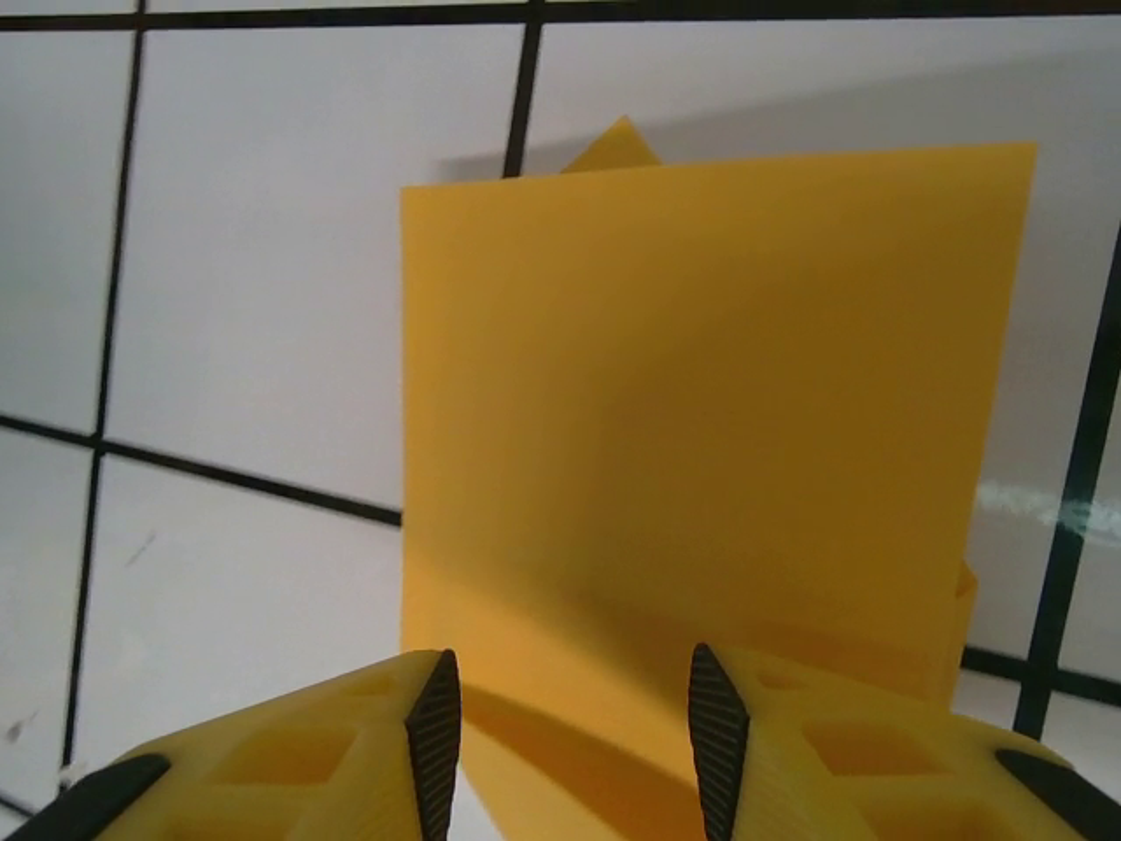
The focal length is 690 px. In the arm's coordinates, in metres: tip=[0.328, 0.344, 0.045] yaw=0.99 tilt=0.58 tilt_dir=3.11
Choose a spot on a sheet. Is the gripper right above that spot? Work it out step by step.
Sheet: at (701, 403)
Where the gripper would land: (631, 624)
Offset right in the image ≈ 0.014 m
Offset up in the image ≈ 0.038 m
Image right, in the arm's axes = (cos(yaw), sin(yaw)) = (cos(0.99), sin(0.99)) = (0.549, 0.836)
Image up, in the arm's axes = (-sin(yaw), cos(yaw)) = (-0.836, 0.549)
Move = offset right · image right + offset up · image up = 0.014 · (0.549, 0.836) + 0.038 · (-0.836, 0.549) = (-0.024, 0.033) m
Goal = tip + move = (0.328, 0.344) + (-0.024, 0.033) = (0.304, 0.377) m
Length of the move = √((-0.024)² + 0.033²) = 0.041 m
Lined up (within 0.02 m)? 0.041 ≥ 0.02, so no
